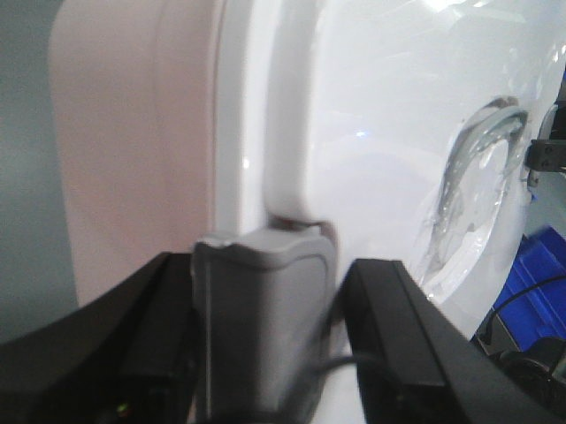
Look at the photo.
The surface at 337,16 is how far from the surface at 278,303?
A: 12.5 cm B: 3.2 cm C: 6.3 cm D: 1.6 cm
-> C: 6.3 cm
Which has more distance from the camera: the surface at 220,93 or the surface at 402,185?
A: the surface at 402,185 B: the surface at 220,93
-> A: the surface at 402,185
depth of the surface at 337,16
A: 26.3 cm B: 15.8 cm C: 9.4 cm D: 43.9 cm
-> C: 9.4 cm
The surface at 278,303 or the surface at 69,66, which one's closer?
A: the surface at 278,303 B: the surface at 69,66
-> A: the surface at 278,303
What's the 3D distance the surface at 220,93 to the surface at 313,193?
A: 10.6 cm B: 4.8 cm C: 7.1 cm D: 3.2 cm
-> D: 3.2 cm
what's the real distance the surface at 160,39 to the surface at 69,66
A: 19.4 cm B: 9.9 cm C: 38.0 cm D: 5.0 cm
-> D: 5.0 cm
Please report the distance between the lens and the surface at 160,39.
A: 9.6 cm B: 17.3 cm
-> A: 9.6 cm
